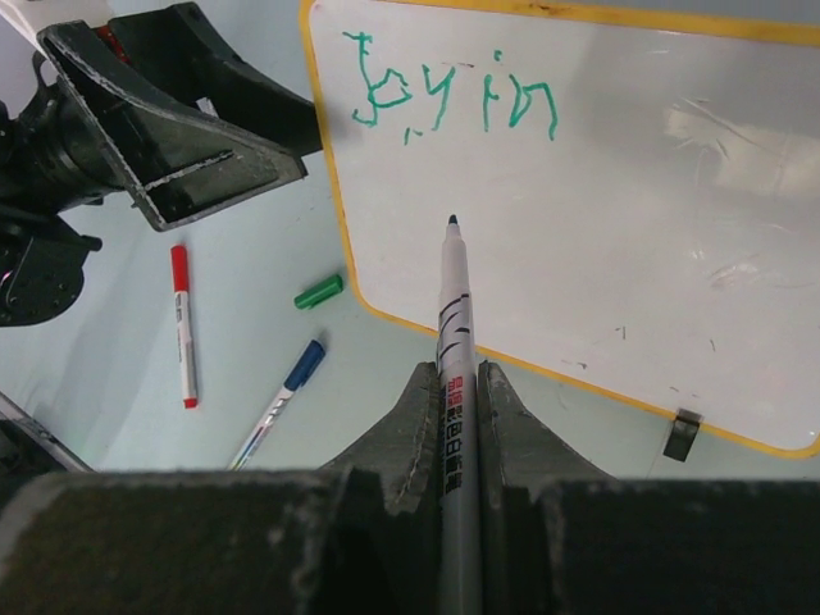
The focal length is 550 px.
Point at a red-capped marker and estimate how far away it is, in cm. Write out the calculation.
Position in the image: (186, 349)
Edge pixels: (178, 245), (191, 407)
Size in the image = √((191 - 178)² + (407 - 245)²) = 163 px
Actual size ≈ 14.2 cm
Depth = focal length · actual size / size in the image = 550 · 14.2 / 163 = 47.9 cm
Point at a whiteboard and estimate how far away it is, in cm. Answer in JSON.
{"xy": [721, 192], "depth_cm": 23.0}
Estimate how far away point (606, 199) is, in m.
0.26
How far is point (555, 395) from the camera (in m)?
0.36
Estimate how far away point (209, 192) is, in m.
0.28
